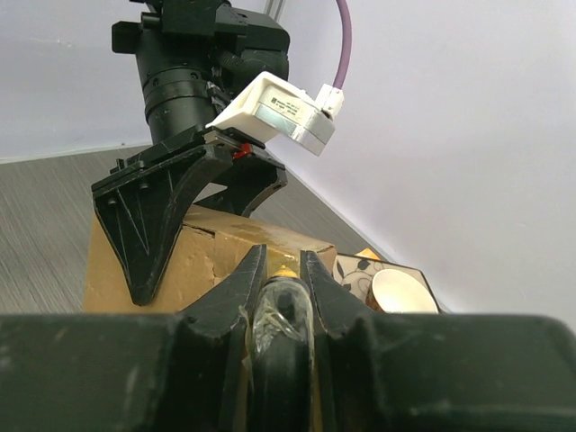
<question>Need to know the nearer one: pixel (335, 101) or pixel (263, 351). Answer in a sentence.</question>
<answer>Pixel (263, 351) is nearer.</answer>
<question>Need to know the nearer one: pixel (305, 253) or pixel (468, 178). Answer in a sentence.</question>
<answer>Pixel (305, 253) is nearer.</answer>
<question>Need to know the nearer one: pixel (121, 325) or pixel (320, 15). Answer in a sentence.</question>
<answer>Pixel (121, 325) is nearer.</answer>
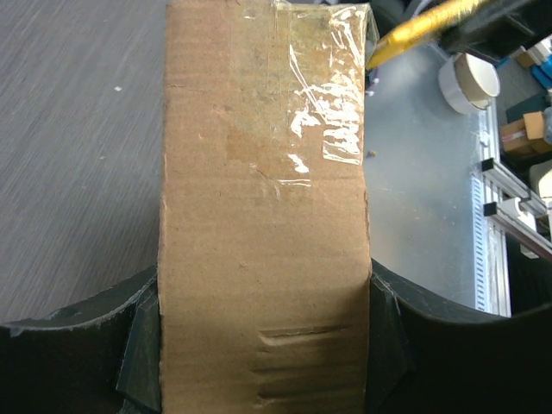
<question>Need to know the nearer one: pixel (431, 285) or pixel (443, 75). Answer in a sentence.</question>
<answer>Pixel (431, 285) is nearer.</answer>
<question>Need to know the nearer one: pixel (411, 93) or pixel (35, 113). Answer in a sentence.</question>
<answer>Pixel (35, 113) is nearer.</answer>
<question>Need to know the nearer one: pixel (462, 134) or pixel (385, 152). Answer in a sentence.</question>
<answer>Pixel (385, 152) is nearer.</answer>
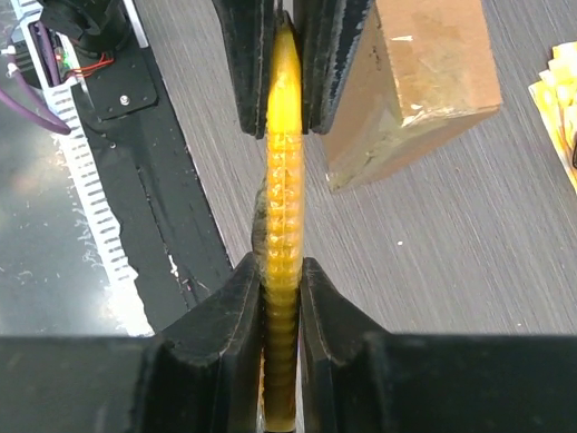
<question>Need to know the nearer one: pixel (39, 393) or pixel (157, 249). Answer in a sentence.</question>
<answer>Pixel (39, 393) is nearer.</answer>
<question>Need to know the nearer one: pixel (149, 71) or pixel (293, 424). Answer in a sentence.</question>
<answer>Pixel (293, 424) is nearer.</answer>
